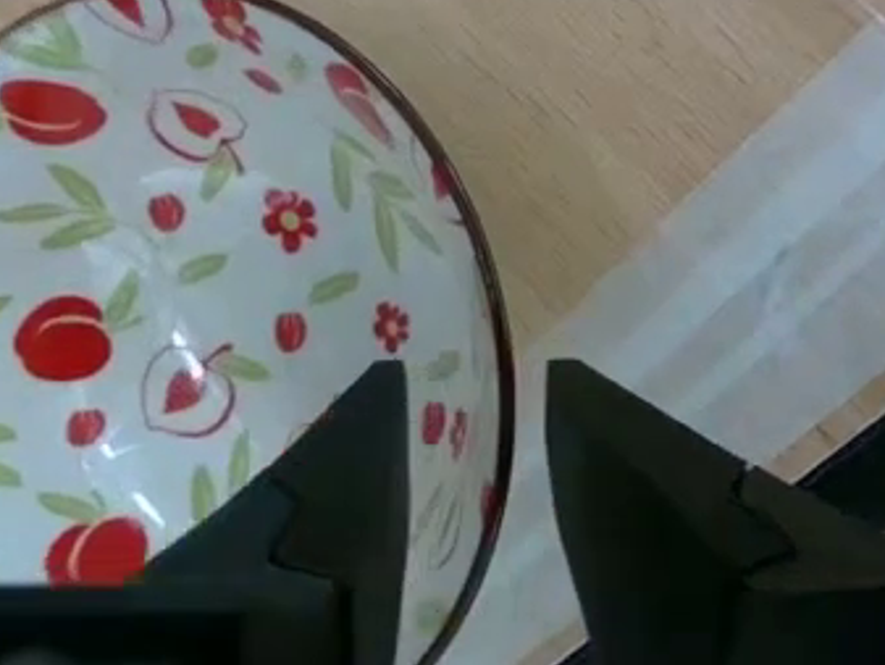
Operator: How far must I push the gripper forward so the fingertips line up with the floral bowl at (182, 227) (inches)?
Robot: 3 inches.
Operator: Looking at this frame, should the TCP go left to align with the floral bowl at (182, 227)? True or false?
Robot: True.
